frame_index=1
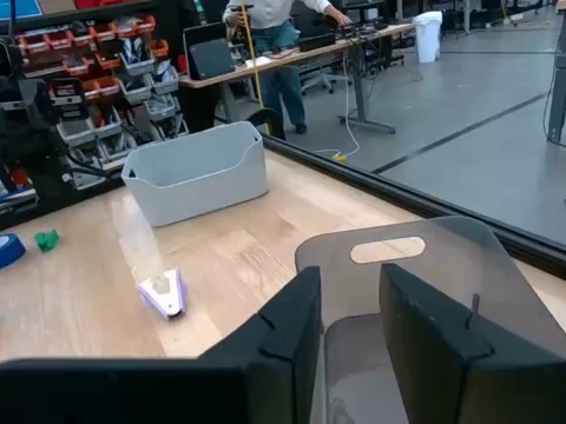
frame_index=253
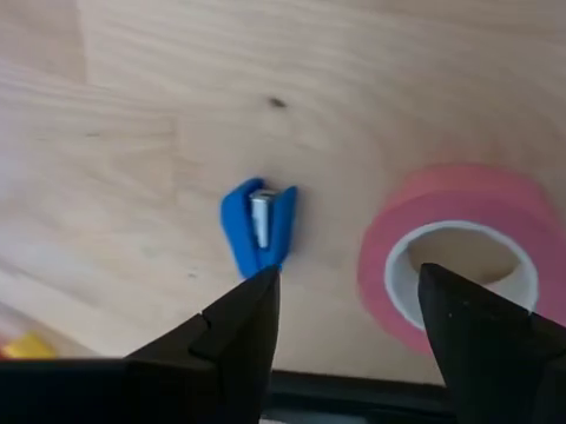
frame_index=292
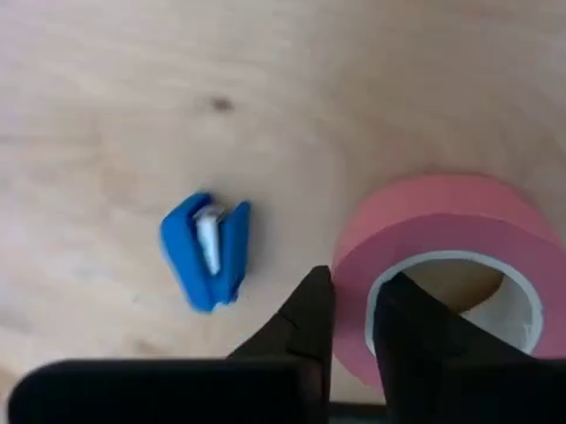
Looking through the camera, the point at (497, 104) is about 87mm away.
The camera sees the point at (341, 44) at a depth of 94mm.
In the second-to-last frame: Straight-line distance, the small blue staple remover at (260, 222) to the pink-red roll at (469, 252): 75mm.
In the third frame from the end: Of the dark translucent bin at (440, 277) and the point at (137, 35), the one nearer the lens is the dark translucent bin at (440, 277).
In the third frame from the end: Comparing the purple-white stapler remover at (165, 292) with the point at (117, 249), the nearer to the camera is the purple-white stapler remover at (165, 292).
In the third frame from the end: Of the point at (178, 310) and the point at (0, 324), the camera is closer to the point at (178, 310).
